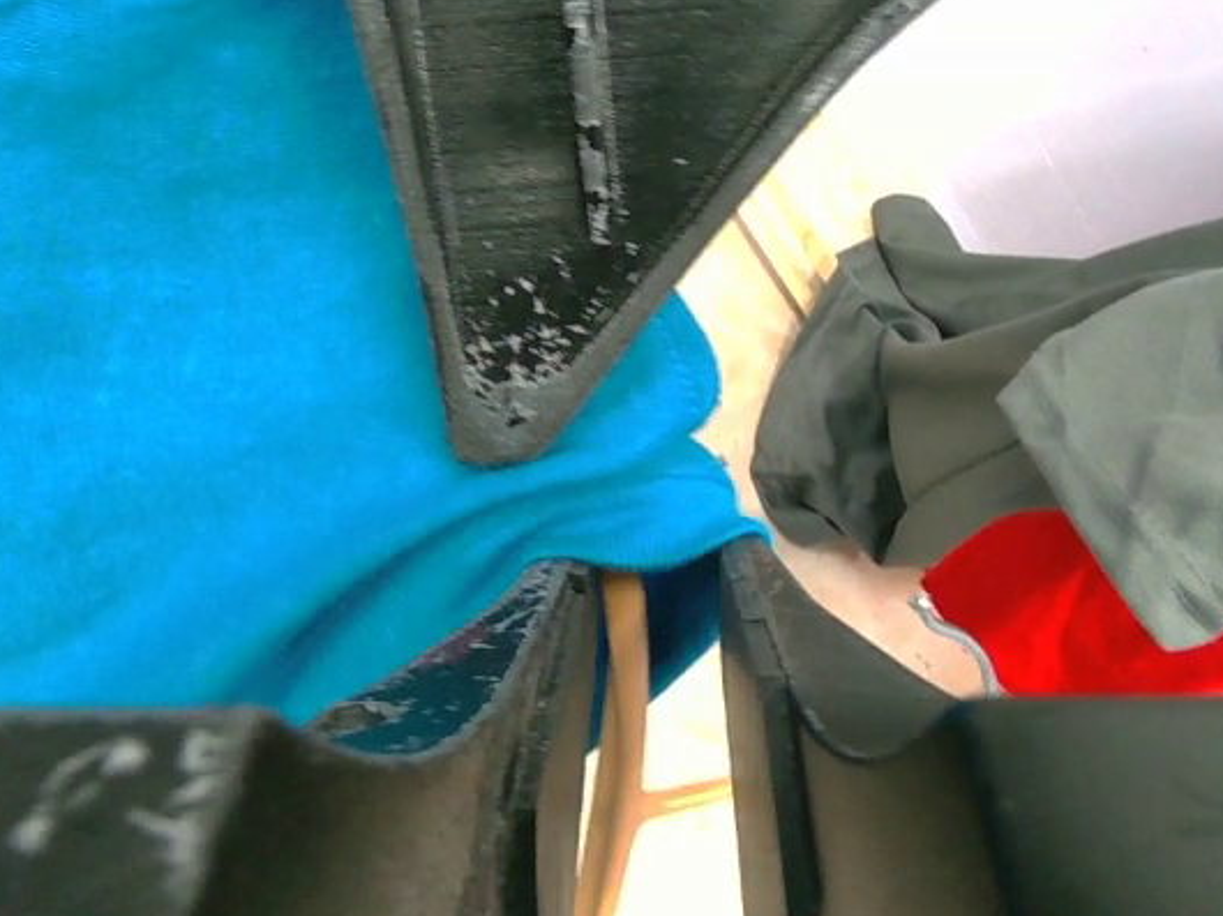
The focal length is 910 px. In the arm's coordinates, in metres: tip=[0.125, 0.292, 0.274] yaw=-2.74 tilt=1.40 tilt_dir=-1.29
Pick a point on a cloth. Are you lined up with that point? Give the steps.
Cloth: pixel (1221, 428)
Spot straight below the gripper: (662, 536)
Gap right in the image ≈ 0.158 m
Gap up in the image ≈ 0.056 m
Image right, in the arm's axes = (cos(yaw), sin(yaw)) = (cos(-2.74), sin(-2.74)) = (-0.920, -0.391)
Image up, in the arm's axes = (-sin(yaw), cos(yaw)) = (0.391, -0.920)
Move = gap right × image right + gap up × image up = 0.158 × (-0.920, -0.391) + 0.056 × (0.391, -0.920) = (-0.123, -0.113) m
New position = tip + move = (0.125, 0.292) + (-0.123, -0.113) = (0.002, 0.179) m
Length of the move = √((-0.123)² + (-0.113)²) = 0.167 m
Lined up (within 0.02 m)? 0.167 ≥ 0.02, so no
